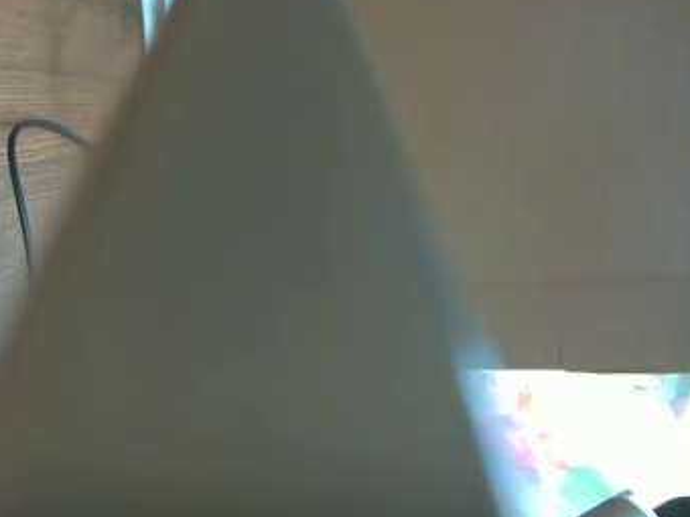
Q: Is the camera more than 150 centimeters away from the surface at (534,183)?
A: Nope.
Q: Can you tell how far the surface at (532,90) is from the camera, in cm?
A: Approx. 88.3 centimeters.
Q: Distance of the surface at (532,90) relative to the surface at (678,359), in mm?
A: Approx. 444 millimeters.
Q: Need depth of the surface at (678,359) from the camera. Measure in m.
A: Approx. 0.997 meters.
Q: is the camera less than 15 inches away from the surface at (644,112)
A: Nope.
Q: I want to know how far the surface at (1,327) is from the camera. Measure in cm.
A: Approx. 33.3 centimeters.
